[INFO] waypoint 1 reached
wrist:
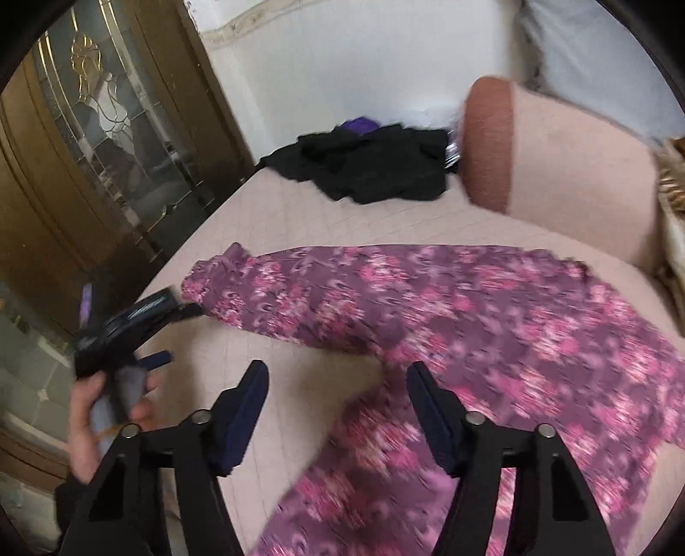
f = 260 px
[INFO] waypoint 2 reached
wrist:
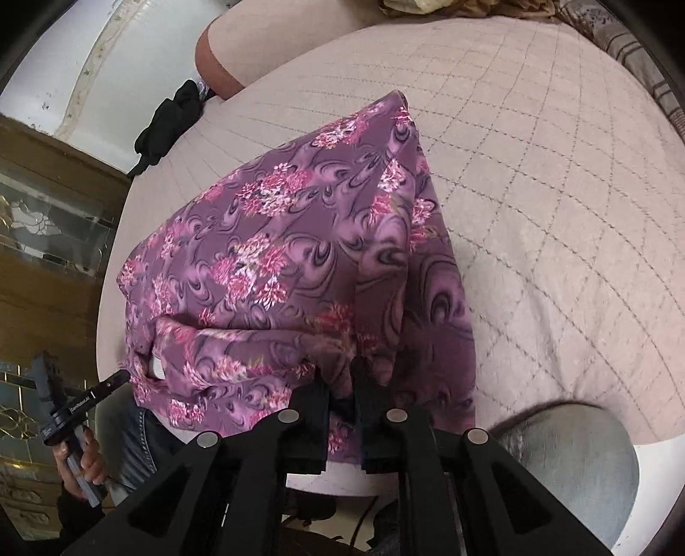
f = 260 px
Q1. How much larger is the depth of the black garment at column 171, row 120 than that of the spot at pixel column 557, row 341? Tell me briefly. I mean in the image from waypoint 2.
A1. 0.361 m farther.

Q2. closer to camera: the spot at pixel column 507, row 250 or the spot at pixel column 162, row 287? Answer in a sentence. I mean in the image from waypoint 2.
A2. The spot at pixel column 507, row 250 is closer to the camera.

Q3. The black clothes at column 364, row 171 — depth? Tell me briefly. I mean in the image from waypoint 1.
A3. Roughly 0.414 m.

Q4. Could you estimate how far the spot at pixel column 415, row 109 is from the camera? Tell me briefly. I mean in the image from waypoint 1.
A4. 0.567 m from the camera.

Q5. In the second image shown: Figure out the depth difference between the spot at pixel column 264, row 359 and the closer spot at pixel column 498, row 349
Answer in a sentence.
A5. It's 0.034 m farther away.

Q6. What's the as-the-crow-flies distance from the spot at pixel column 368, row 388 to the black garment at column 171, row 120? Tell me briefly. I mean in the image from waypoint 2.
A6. About 0.742 m.

